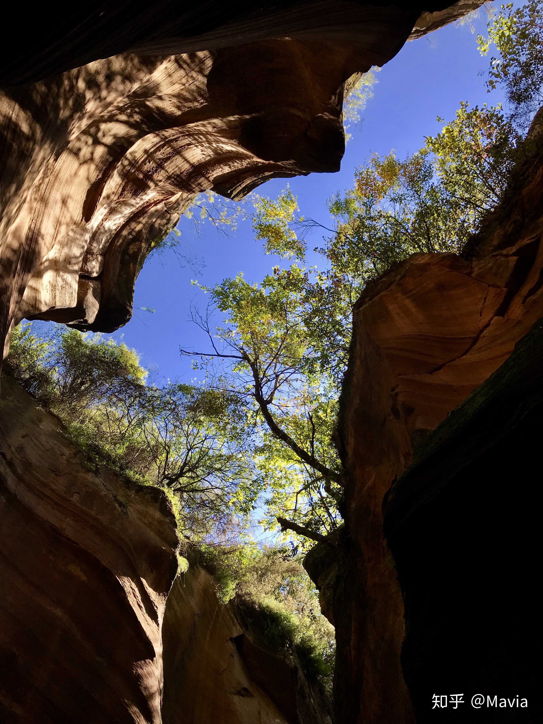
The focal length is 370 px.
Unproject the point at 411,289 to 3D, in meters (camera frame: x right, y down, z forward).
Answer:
(2.65, -1.36, 7.09)

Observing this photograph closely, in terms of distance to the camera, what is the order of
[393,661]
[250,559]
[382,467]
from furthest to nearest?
[250,559]
[382,467]
[393,661]

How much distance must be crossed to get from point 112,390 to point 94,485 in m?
5.74

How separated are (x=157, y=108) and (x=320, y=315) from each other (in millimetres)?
7411

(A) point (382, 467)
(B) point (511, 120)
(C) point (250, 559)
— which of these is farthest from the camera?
(C) point (250, 559)

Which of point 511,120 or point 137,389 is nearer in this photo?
point 511,120

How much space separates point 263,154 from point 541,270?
21.4 ft

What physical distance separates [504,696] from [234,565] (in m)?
11.3

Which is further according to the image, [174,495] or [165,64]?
[174,495]

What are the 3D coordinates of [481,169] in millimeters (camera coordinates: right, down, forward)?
(5450, -5003, 9727)

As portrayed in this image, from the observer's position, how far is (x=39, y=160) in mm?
3742

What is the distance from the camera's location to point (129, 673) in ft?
22.5

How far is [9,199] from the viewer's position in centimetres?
333

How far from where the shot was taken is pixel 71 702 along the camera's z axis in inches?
249

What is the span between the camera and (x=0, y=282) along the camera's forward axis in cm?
364

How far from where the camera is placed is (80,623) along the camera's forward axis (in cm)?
679

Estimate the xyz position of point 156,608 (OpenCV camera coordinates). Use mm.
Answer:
(-2406, 5132, 7816)

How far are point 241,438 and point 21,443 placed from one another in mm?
6741

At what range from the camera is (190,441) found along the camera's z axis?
13.4 m

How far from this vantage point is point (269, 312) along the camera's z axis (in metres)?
13.3

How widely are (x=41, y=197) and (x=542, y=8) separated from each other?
1332cm

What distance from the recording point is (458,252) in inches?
380
